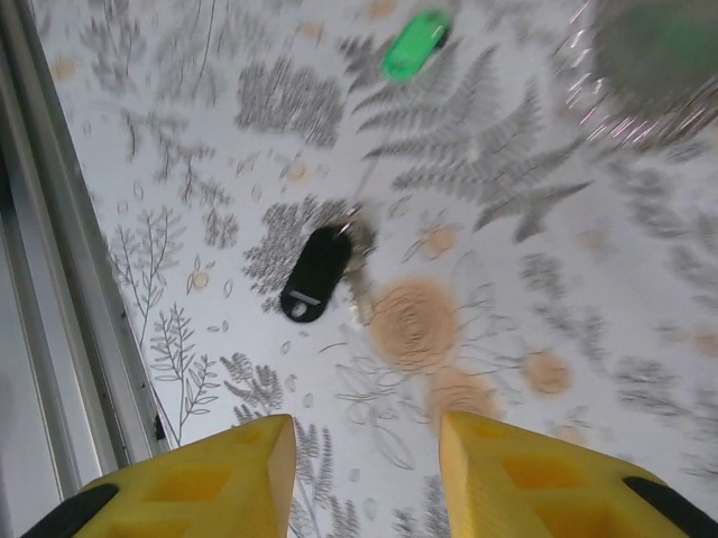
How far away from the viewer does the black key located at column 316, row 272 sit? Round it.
Roughly 8 in.
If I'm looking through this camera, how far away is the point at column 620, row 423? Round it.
Approximately 7 in.
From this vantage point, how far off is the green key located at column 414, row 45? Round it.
That's 9 in.
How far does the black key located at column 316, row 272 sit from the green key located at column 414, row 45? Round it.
I'd say 6 in.
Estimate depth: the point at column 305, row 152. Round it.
It's 9 in away.
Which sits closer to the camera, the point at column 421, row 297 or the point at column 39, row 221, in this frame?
It's the point at column 421, row 297.
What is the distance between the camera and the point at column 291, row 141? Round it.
It's roughly 9 in from the lens.
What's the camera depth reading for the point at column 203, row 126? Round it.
The point at column 203, row 126 sits about 9 in away.
